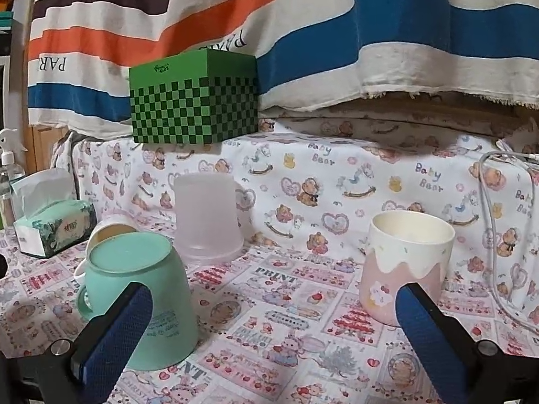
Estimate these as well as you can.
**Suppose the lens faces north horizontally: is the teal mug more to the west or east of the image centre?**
West

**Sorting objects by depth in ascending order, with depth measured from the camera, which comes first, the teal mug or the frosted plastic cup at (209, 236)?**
The teal mug

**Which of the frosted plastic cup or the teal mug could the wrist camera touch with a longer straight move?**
The frosted plastic cup

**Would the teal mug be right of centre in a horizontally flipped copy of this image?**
Yes

